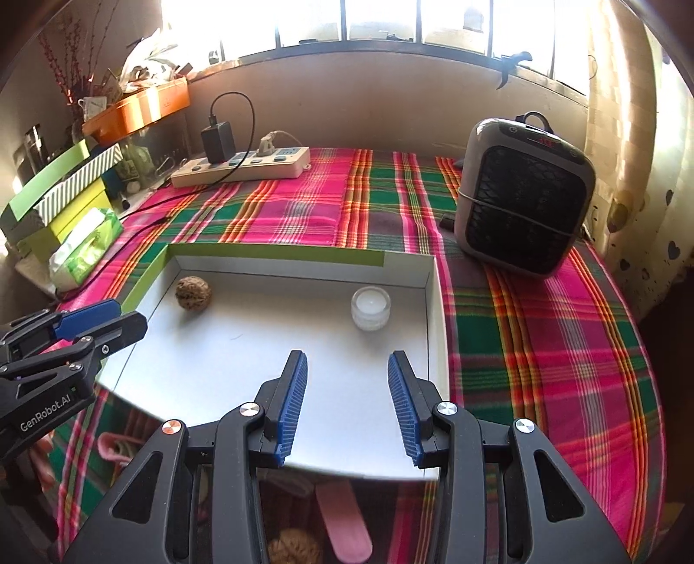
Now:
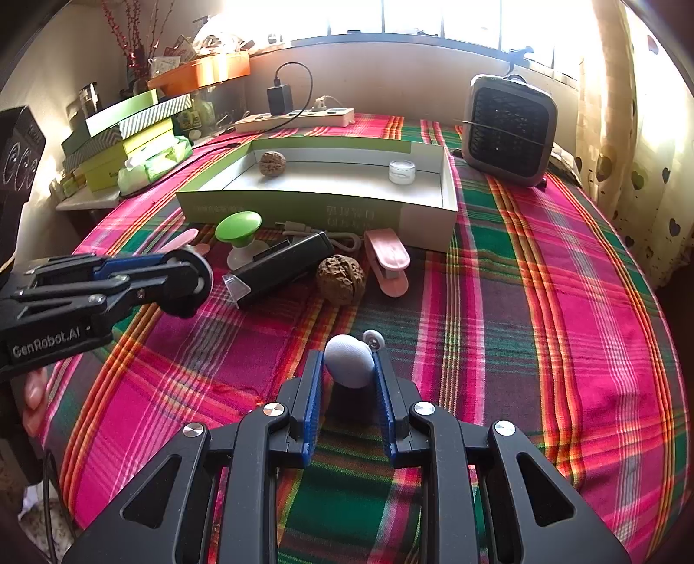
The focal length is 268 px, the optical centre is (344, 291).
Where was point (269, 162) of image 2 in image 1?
[187, 298]
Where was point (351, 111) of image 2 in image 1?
[306, 151]
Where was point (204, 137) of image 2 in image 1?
[143, 190]
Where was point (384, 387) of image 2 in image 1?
on the gripper
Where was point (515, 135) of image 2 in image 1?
[537, 222]
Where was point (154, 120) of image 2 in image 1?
[82, 187]
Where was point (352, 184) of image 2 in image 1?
[299, 338]
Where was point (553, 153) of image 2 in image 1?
hidden
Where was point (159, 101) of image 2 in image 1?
[90, 154]
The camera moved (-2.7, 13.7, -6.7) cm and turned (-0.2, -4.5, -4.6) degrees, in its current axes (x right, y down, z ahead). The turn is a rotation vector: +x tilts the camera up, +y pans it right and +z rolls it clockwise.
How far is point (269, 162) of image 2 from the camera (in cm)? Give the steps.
In image 1: (187, 298)
Lens distortion: too large to triangulate
Estimated depth ≈ 26.3 cm
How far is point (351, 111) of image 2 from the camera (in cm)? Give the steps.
In image 1: (306, 151)
Lens distortion: too large to triangulate
Estimated depth ≈ 44.8 cm
